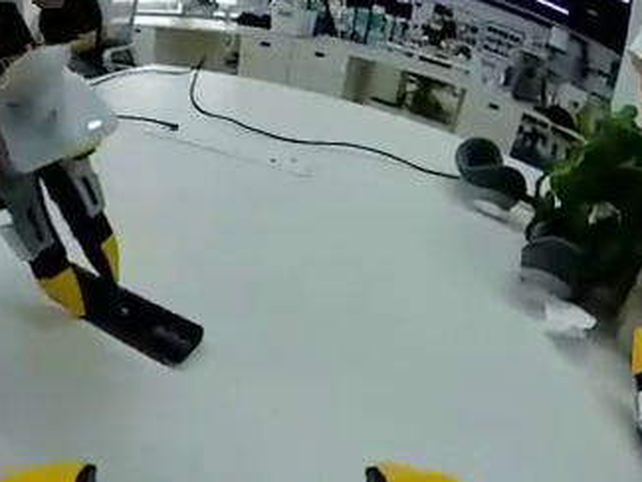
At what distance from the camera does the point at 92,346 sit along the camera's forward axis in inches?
10.74

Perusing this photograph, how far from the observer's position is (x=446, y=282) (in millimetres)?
456

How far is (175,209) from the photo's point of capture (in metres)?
0.464

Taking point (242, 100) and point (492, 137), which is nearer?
point (242, 100)

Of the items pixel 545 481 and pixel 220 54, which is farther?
pixel 220 54

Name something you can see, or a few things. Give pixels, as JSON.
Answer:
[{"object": "potted plant", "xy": [633, 213]}, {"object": "black cable", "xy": [325, 143]}]

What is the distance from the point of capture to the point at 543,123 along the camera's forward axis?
7.705 ft

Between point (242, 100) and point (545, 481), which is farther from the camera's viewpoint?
point (242, 100)

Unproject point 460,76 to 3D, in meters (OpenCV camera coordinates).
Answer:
(1.047, -1.180, 2.741)

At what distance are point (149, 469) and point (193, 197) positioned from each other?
0.352 m

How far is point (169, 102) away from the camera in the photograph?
0.846 metres

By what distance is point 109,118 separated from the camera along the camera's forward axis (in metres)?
0.236

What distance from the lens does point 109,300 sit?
0.992 feet

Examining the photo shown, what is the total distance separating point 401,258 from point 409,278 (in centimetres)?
3.7

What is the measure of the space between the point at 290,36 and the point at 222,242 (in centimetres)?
272.7

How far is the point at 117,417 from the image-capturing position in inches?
9.09

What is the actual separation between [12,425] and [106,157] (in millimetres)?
453

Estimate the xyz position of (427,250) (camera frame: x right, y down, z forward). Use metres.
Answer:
(0.131, 0.010, 0.504)
